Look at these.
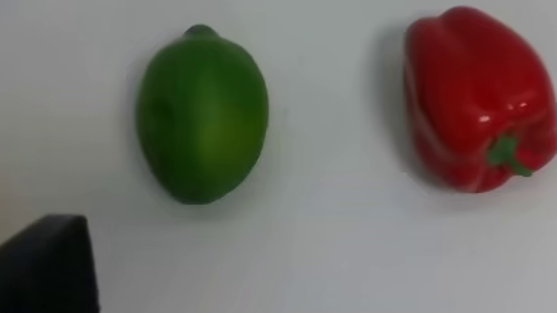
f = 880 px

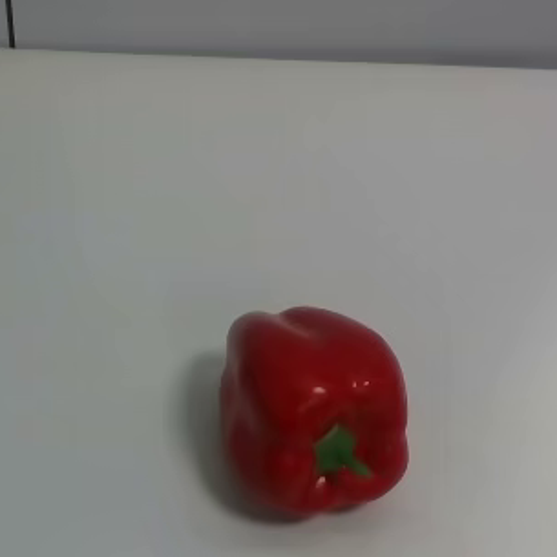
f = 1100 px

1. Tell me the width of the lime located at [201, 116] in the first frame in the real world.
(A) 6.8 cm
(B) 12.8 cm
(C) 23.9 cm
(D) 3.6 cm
(A)
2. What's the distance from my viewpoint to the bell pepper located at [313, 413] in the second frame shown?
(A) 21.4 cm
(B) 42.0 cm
(B)
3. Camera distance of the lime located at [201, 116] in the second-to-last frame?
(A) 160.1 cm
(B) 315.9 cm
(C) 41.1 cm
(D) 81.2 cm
(C)
